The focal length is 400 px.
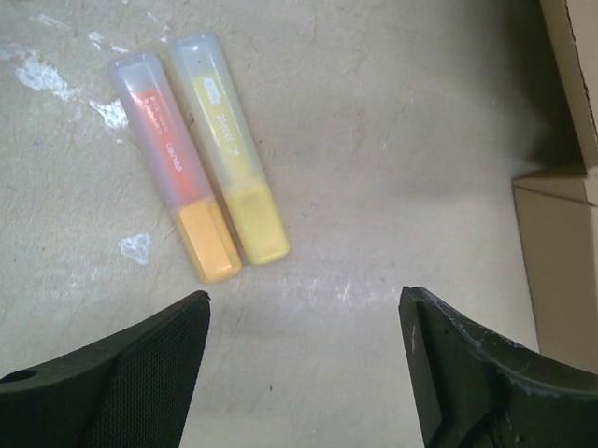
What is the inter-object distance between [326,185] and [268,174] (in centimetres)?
3.4

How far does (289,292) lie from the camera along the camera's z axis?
0.24 metres

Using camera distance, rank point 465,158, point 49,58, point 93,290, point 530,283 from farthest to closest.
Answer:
point 530,283 > point 465,158 > point 93,290 > point 49,58

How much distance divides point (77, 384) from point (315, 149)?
0.17m

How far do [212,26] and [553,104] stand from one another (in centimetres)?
21.5

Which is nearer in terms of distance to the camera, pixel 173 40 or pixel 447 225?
pixel 173 40

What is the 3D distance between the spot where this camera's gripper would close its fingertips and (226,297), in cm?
9.9

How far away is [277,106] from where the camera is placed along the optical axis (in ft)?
0.71

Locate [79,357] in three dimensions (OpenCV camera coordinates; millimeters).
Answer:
(-46, 28, 88)

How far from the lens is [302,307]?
24.5 cm

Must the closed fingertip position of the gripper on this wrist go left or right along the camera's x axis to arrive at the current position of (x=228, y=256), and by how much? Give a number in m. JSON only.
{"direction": "left", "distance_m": 0.041}

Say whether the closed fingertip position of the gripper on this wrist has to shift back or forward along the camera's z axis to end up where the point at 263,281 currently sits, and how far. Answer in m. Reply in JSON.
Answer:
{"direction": "forward", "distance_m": 0.088}

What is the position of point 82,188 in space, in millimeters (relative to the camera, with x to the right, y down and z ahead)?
(-106, -18, 207)

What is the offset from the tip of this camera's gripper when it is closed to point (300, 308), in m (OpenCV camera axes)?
(-0.003, 0.026, 0.096)

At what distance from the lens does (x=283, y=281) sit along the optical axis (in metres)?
0.24

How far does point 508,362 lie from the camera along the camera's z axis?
7.6 centimetres

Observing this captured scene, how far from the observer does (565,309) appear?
0.797 feet

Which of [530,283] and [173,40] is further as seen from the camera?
[530,283]

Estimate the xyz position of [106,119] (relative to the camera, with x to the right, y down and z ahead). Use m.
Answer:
(-0.093, -0.051, 0.202)

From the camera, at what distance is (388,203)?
24.1cm

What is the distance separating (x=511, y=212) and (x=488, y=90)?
83 millimetres

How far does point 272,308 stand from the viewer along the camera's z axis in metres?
0.24

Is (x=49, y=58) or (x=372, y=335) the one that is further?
(x=372, y=335)

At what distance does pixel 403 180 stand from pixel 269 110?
89 millimetres

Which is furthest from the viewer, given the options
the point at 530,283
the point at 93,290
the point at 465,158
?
the point at 530,283

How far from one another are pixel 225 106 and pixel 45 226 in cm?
10.7

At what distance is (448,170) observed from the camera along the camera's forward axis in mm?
244
